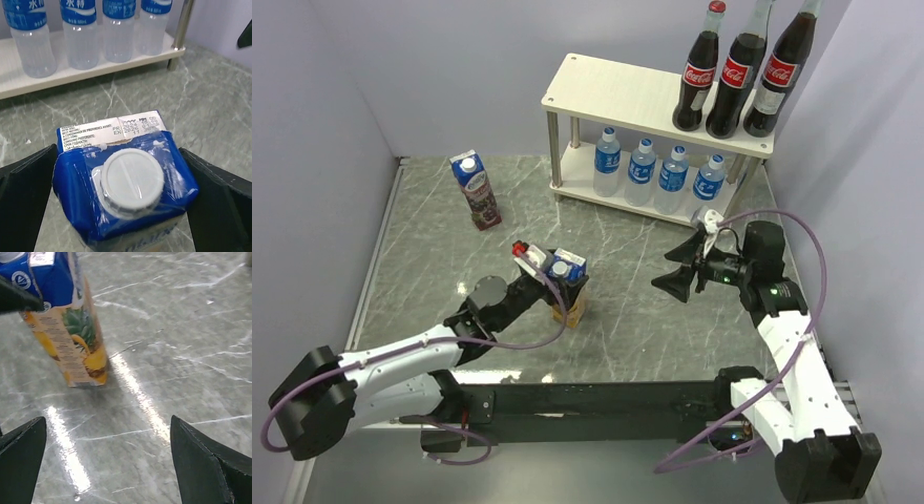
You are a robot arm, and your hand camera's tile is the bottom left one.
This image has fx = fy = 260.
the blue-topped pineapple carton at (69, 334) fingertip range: 169 millimetres
